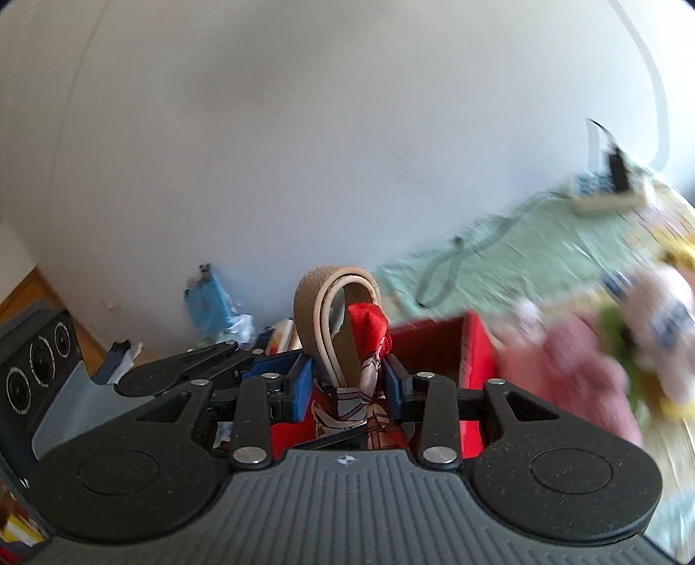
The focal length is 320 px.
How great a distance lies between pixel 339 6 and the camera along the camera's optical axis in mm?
463

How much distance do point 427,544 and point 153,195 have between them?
3.652ft

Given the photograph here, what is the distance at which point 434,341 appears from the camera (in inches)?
13.76

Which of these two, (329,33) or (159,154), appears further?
(159,154)

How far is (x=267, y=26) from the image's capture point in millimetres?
518

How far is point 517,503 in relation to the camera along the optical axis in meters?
0.039

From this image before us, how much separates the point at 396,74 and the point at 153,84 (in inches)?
26.03

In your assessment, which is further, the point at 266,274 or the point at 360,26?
the point at 266,274

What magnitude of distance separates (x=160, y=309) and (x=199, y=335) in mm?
381

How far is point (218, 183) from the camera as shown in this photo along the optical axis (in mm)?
798

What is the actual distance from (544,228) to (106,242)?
154.9 cm

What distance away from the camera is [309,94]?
60.0cm

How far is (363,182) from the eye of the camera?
697 millimetres

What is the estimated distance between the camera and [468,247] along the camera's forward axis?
0.641 metres

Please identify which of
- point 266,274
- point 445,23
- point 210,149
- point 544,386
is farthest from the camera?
point 266,274

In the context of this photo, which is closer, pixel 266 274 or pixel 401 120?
pixel 401 120

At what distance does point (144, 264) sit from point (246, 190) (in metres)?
0.665

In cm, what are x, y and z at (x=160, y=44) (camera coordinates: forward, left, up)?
(57.6, 49.6, 62.2)

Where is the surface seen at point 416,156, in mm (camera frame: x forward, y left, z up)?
(627, -143, 255)

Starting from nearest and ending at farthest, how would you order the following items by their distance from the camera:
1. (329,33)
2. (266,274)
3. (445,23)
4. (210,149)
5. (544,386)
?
(544,386)
(445,23)
(329,33)
(210,149)
(266,274)

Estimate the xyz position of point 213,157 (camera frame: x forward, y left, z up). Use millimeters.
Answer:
(756, 351, 318)

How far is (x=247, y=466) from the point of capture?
51mm
